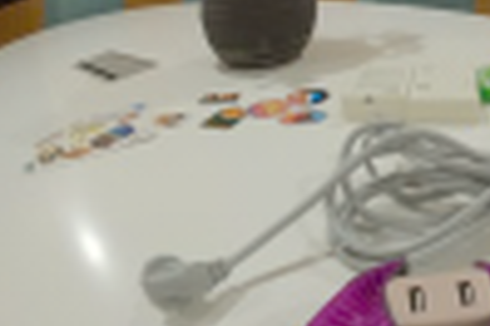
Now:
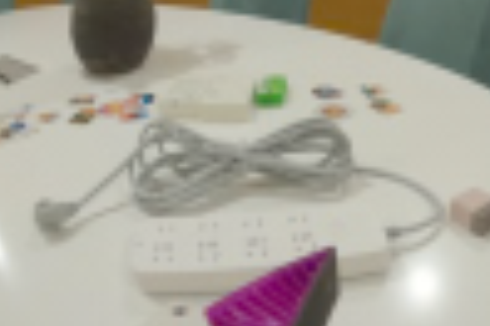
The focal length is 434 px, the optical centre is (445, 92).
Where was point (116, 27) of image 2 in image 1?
[267, 7]
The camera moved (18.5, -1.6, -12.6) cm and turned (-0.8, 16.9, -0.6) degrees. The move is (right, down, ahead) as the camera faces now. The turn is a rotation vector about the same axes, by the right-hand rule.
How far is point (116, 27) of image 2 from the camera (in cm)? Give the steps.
Same point in image 1: (267, 7)
Lens distortion: too large to triangulate
Depth by eye: about 61.5 cm
